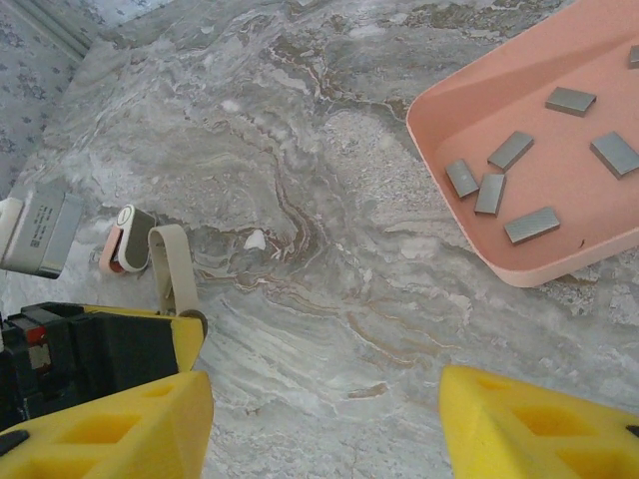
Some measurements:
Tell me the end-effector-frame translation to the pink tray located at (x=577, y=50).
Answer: Right: 15.5 cm, up: 7.6 cm, forward: 19.0 cm.
